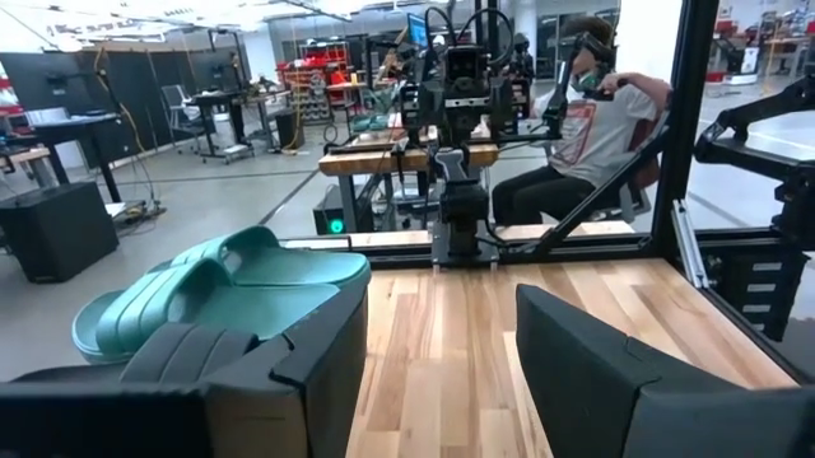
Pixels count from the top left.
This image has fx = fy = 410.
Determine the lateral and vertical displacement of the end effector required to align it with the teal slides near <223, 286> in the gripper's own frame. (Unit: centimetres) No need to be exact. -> 21 left / 14 down
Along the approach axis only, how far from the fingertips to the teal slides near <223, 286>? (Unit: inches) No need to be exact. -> 11
